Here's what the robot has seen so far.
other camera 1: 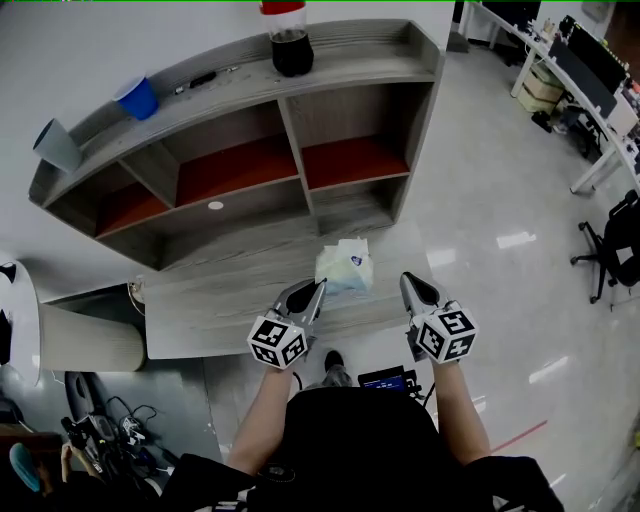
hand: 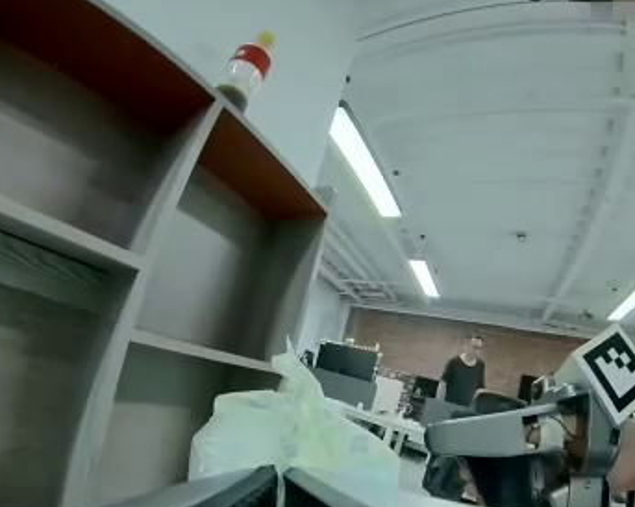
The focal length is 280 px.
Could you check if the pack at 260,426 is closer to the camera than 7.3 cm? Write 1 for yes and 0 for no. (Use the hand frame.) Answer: 0
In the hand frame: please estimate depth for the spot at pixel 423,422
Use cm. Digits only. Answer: 186.7
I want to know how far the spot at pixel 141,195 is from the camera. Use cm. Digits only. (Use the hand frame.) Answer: 32.2
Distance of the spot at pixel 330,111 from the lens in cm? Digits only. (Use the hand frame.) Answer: 78.1
